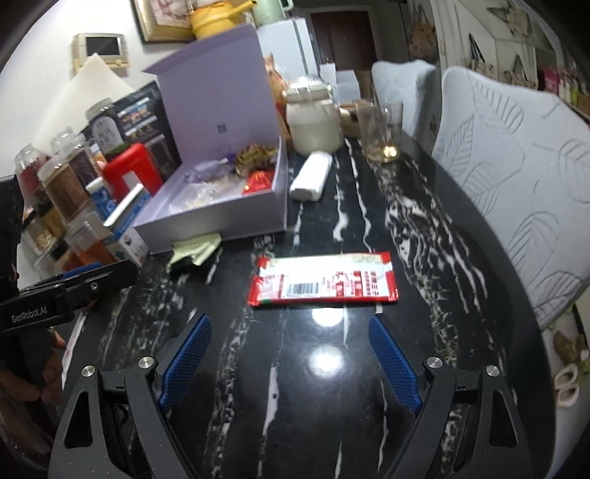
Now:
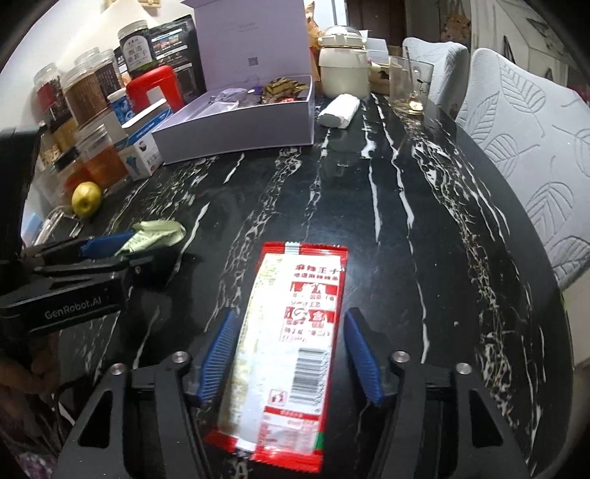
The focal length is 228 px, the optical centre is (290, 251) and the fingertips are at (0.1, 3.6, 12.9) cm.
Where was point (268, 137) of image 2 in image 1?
[242, 228]
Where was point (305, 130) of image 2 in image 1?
[276, 218]
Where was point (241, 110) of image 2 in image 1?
[213, 206]
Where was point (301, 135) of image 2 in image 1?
[273, 223]
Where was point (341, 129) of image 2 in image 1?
[314, 202]
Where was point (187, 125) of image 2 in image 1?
[165, 220]
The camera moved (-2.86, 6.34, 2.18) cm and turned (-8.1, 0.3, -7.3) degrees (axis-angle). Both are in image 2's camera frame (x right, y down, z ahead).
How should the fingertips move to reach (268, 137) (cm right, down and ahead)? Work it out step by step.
In image 1: (242, 228)
Lens distortion: too large to triangulate
Depth by eye: about 25.4 cm
Right of the camera: about -2.7 cm
Down from the camera: about -14.0 cm
Offset = (right, down, depth) - fingertips = (-2.7, -14.0, 25.4) - (0.1, 3.6, 12.9) = (-2.8, -17.6, 12.5) cm
Between the fingers? no
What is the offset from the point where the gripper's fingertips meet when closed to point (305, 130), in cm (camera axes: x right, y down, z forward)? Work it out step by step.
In image 1: (276, 218)
Lens distortion: too large to triangulate
Depth by eye: about 24.3 cm
Right of the camera: about 1.8 cm
Down from the camera: about -14.3 cm
Offset = (right, down, depth) - fingertips = (1.8, -14.3, 24.3) - (0.1, 3.6, 12.9) = (1.7, -17.9, 11.4) cm
Between the fingers? no
